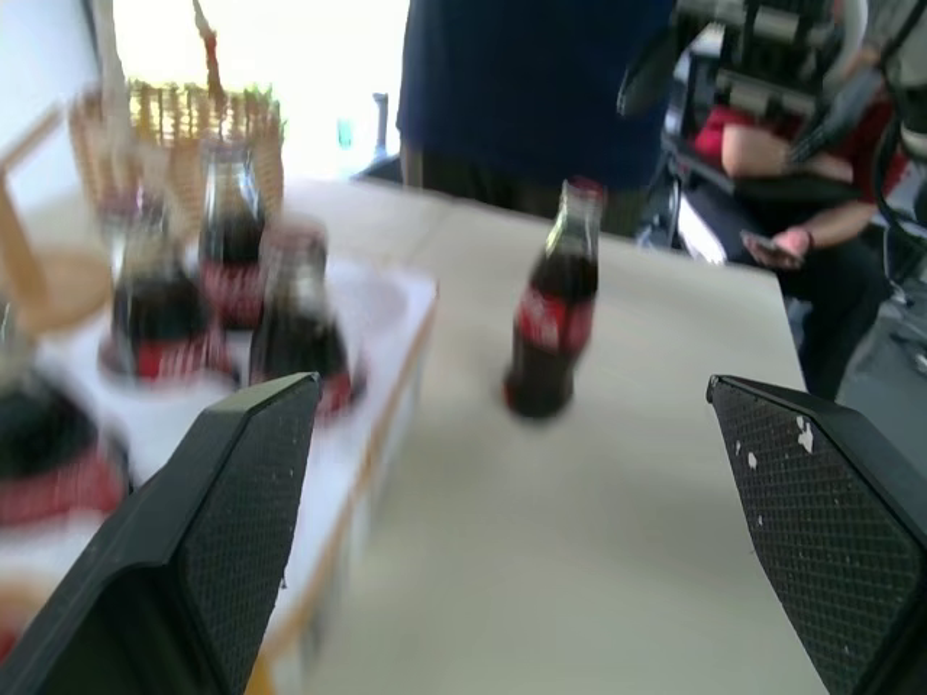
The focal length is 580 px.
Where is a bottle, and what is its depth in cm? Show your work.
Pixel: (558, 300)
Edge pixels: (525, 293), (592, 304)
Span in pixels = sqrt((592 - 525)^2 + (304 - 293)^2) = 68 px
Real span: about 4.3 cm
Depth = focal length * real span / span in pixels = 580 * 4.3 / 68 = 36.7 cm
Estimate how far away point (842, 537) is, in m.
0.068
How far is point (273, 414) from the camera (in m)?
0.082
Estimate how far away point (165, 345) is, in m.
0.268
